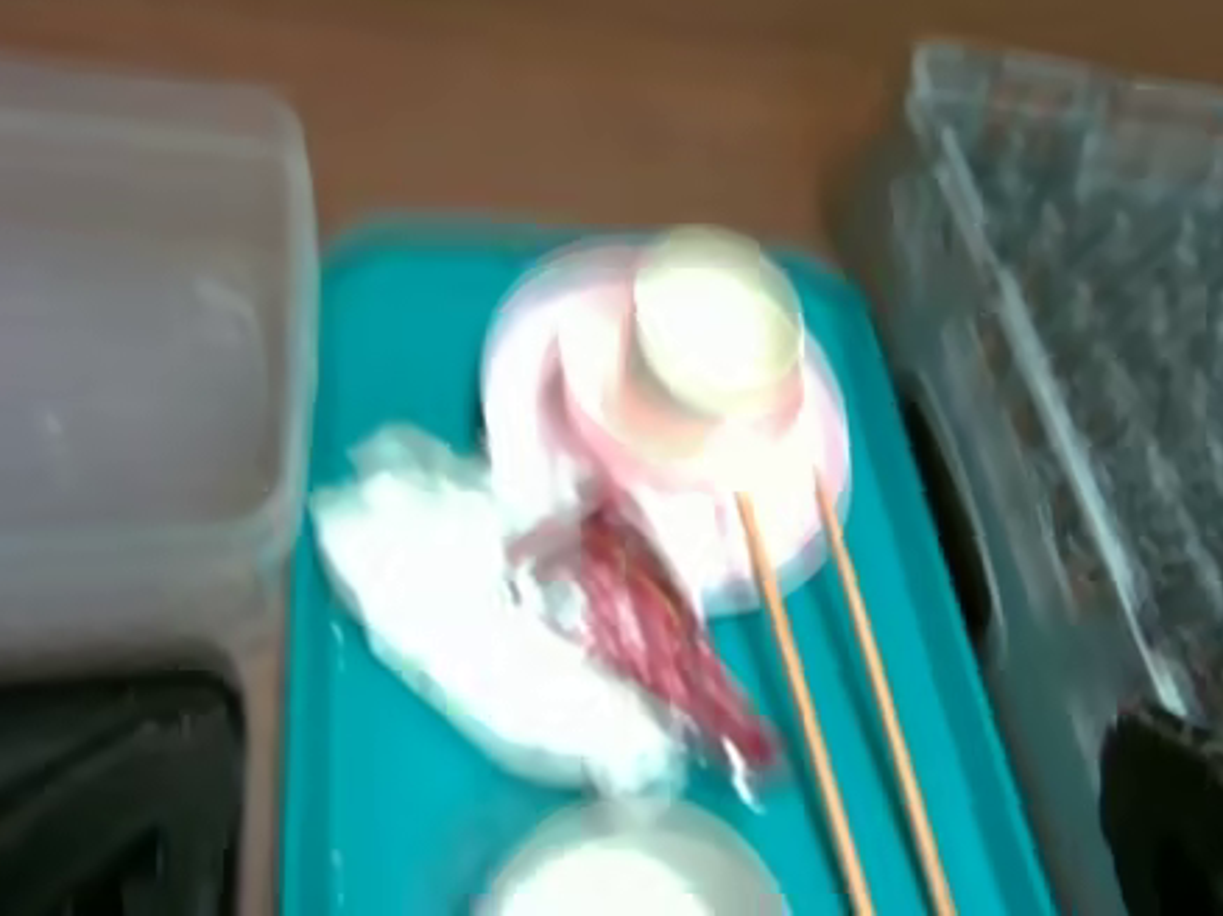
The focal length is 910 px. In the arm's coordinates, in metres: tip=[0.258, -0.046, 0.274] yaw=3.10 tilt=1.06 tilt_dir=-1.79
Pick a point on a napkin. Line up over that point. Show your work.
Napkin: at (462, 612)
Where the gripper would land: (423, 914)
Gap right in the picture: about -0.002 m
Gap up in the picture: about 0.104 m
Picture right, in the arm's axes = (cos(yaw), sin(yaw)) = (cos(3.10), sin(3.10)) = (-0.999, 0.042)
Picture up, in the arm's axes = (-sin(yaw), cos(yaw)) = (-0.042, -0.999)
Move = gap right * picture right + gap up * picture up = -0.002 * (-0.999, 0.042) + 0.104 * (-0.042, -0.999) = (-0.002, -0.104) m
Goal = tip + move = (0.258, -0.046) + (-0.002, -0.104) = (0.256, -0.150) m
Distance to move = sqrt((-0.002)^2 + (-0.104)^2) = 0.104 m
Lined up before the move (within 0.02 m)? 0.104 >= 0.02, so no
